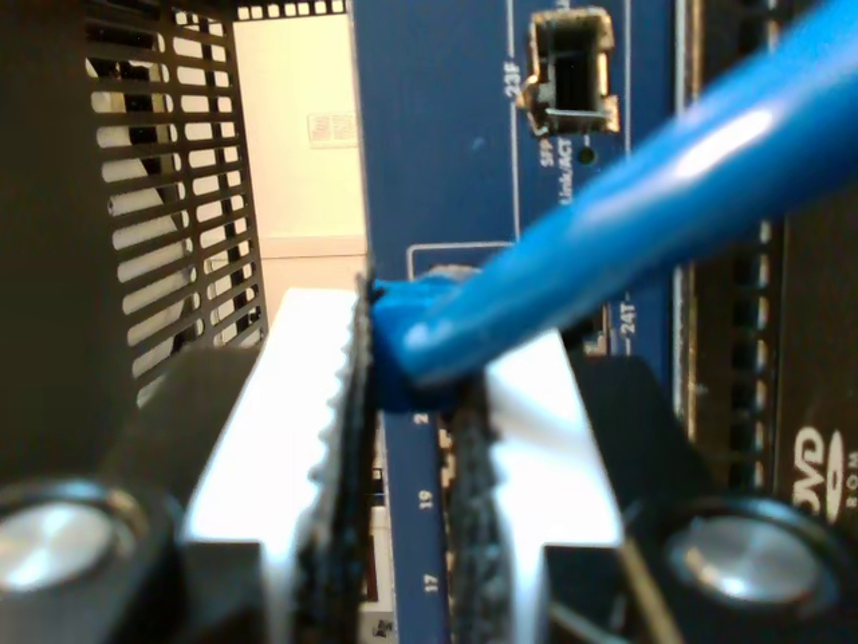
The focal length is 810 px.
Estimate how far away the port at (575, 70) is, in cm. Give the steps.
Physical size ≈ 1.1 cm
Edges: (528, 74), (607, 69)
Apparent size = √((607 − 528)² + (74 − 69)²) = 79 px
Distance = focal length × physical size ÷ apparent size = 810 × 1.1 ÷ 79 = 11.3 cm
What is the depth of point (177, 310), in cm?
43.5
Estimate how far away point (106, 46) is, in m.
0.361
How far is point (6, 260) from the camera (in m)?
0.292
